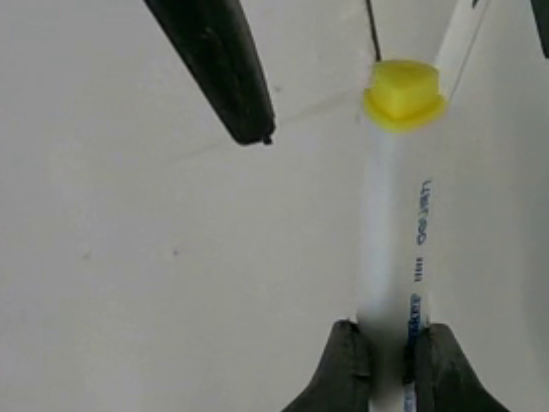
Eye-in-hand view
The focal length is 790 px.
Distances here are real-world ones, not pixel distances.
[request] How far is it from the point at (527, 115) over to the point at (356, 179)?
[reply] 8.5 centimeters
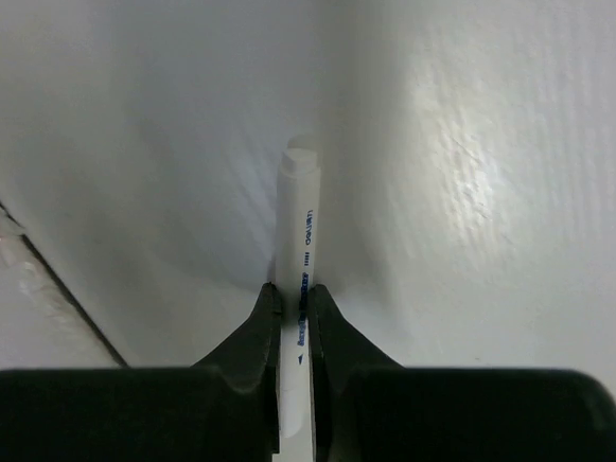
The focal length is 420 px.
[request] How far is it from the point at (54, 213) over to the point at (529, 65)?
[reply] 15.6 centimeters
